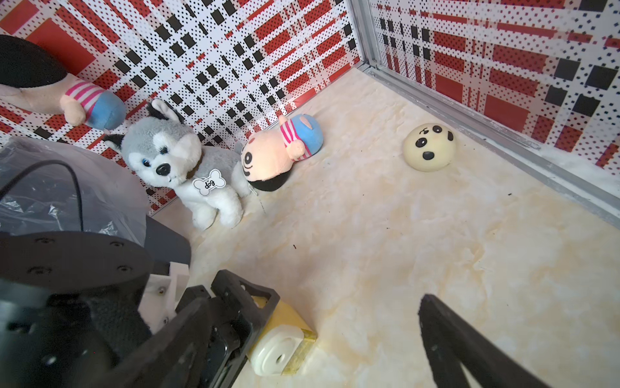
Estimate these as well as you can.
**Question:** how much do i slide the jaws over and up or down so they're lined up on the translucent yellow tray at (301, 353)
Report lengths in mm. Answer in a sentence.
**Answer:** To point right at the translucent yellow tray at (301, 353), I need to shift 14 mm left and 176 mm down.

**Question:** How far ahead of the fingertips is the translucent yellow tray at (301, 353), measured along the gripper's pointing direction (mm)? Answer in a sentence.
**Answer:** The approach depth from the fingertips to the translucent yellow tray at (301, 353) is about 81 mm.

